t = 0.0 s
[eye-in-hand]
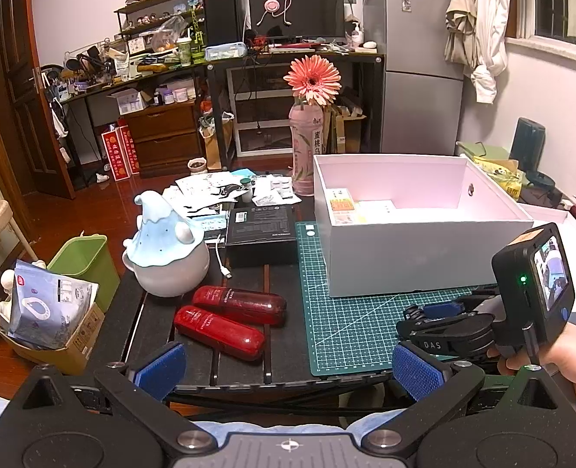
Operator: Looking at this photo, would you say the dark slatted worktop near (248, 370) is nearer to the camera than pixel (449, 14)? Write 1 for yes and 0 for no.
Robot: 1
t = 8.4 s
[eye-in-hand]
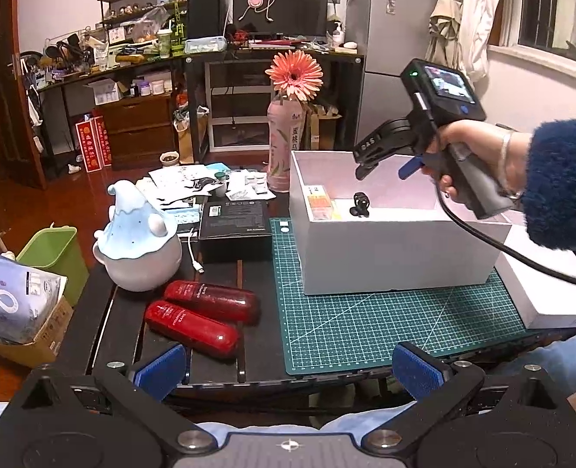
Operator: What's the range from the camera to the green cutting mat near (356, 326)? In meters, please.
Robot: 0.4 m
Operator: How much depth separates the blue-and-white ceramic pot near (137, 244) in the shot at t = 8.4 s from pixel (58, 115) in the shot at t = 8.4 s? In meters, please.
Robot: 1.6 m
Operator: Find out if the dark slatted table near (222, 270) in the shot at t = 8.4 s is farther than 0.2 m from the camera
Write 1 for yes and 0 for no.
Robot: 1
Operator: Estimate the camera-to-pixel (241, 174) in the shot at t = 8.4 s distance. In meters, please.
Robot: 0.7 m
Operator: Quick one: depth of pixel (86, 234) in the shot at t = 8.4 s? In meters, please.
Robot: 1.4 m
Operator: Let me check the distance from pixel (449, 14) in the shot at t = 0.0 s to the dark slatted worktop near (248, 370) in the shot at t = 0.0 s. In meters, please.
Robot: 1.8 m
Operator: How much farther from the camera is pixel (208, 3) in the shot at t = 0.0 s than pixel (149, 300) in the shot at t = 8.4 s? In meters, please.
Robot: 1.0 m
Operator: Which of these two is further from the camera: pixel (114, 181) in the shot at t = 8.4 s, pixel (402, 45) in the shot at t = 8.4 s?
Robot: pixel (114, 181) in the shot at t = 8.4 s
